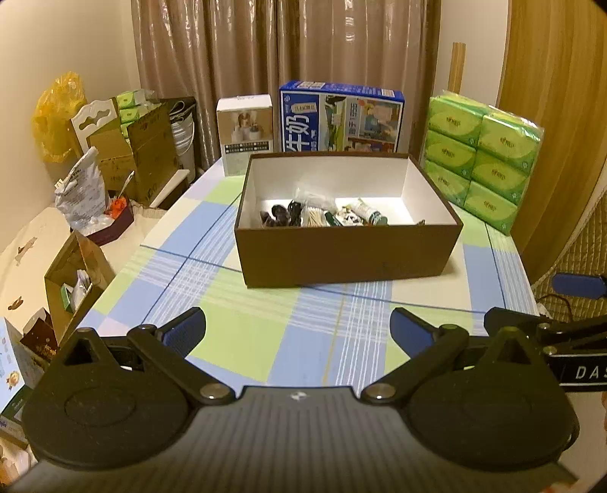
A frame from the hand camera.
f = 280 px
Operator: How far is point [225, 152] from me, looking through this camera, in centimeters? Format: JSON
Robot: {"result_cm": 65.5}
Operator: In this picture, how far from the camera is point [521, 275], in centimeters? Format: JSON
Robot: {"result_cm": 43.4}
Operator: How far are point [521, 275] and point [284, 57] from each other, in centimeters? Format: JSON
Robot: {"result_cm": 140.8}
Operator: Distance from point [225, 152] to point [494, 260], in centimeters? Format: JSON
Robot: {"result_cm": 65.6}
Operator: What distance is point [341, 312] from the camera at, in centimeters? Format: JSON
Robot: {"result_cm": 40.9}
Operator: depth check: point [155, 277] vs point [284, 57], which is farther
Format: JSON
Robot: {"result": "point [284, 57]"}
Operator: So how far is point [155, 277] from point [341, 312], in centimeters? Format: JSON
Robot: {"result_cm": 32.4}
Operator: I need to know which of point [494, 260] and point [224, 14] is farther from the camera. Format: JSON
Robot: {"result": "point [224, 14]"}
